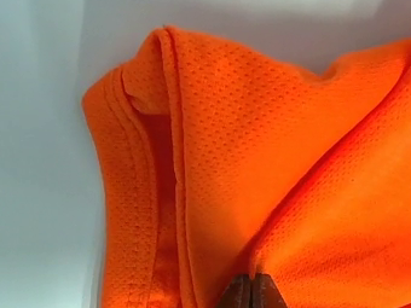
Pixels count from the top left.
[request] State the lateral offset of the cloth at 348,214 with respect to the gripper tips. Report lengths in centimeters. Use a full sentence.
[reply] The TCP must translate sideways to align with the cloth at 348,214, by 3.2 cm to the right.
[request] Would the hand remain short of the cloth at 348,214 following a 1 cm forward move along its axis?
[reply] Yes.
